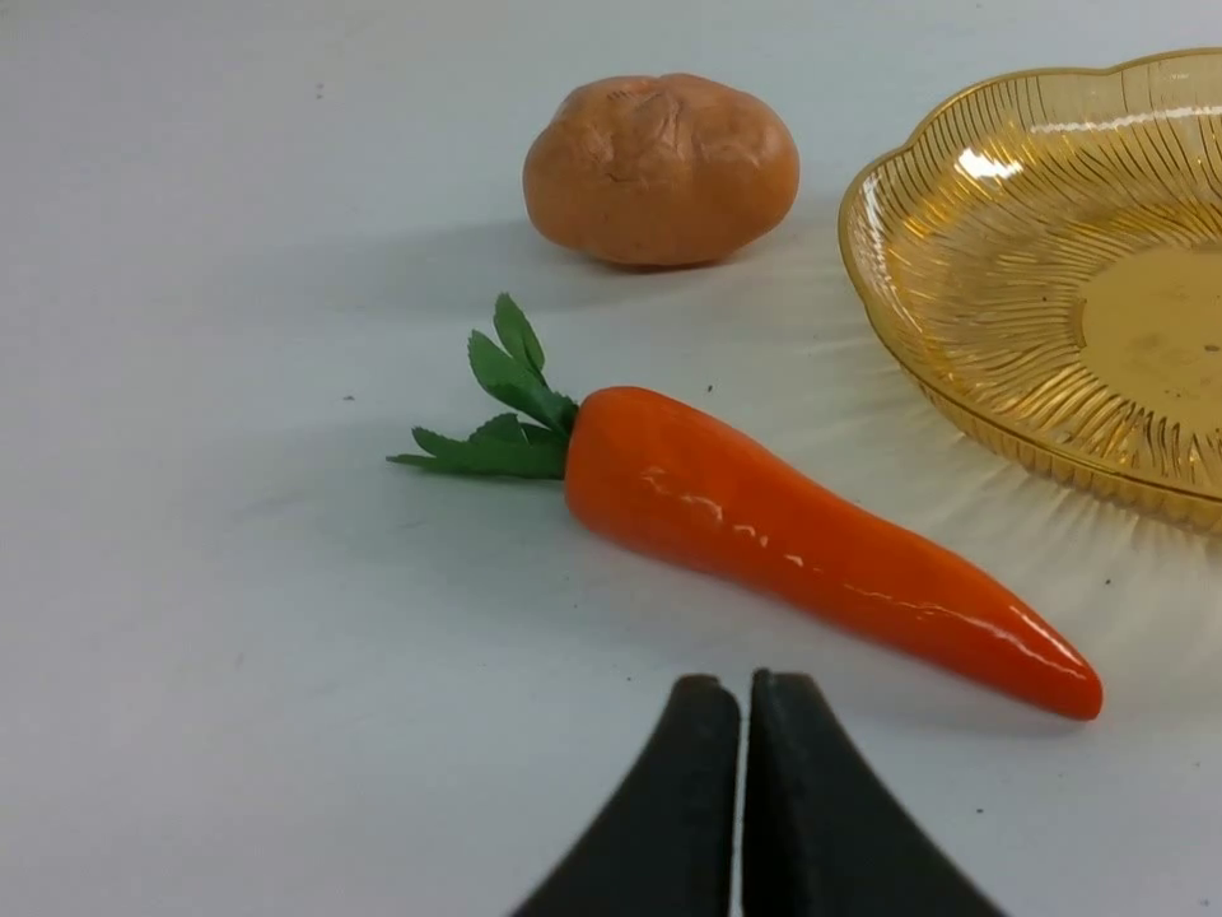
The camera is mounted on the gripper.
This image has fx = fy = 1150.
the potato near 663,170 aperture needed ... 0.061 meters
